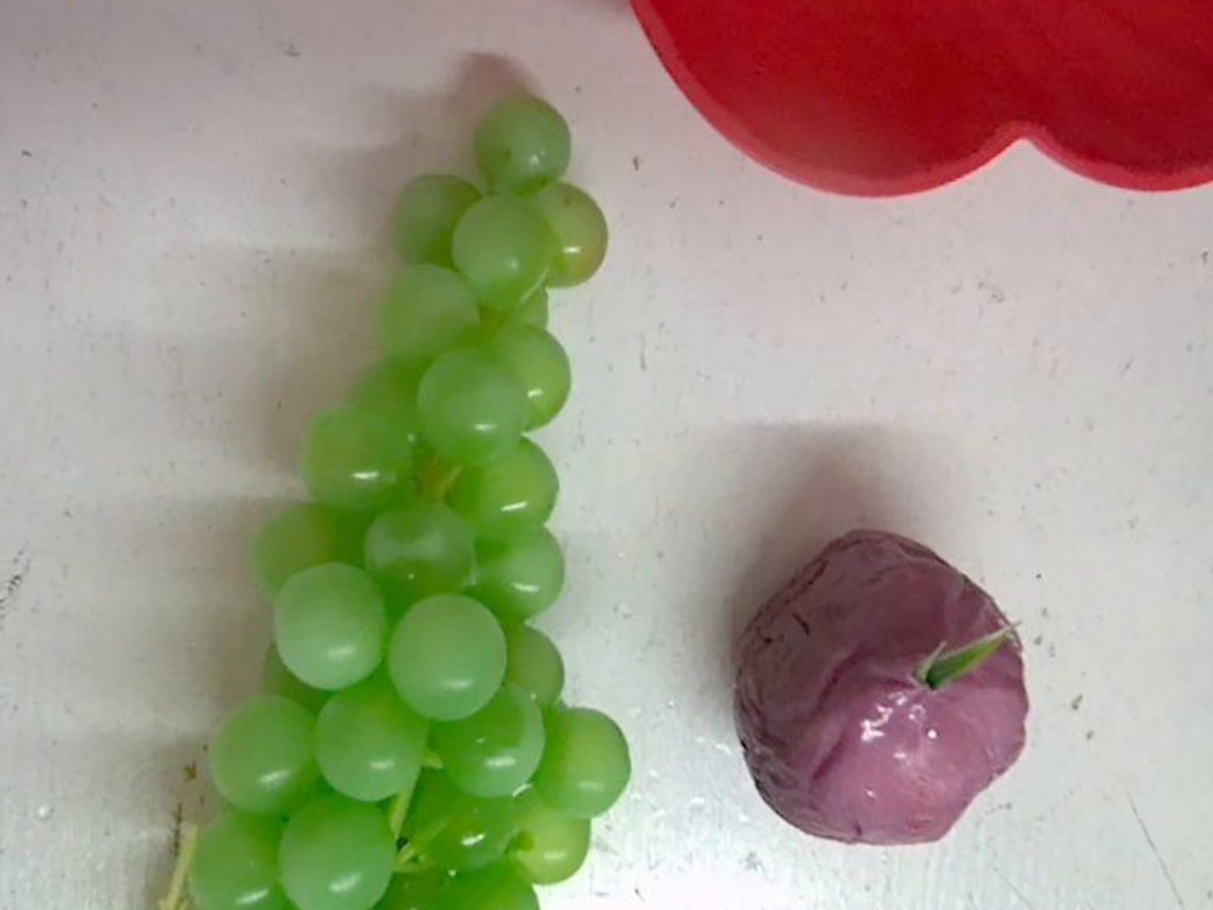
Query: Check whether the width of the wrinkled purple round fruit at x=877, y=668 is under 1 inch. Answer in JSON.
Result: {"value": false}
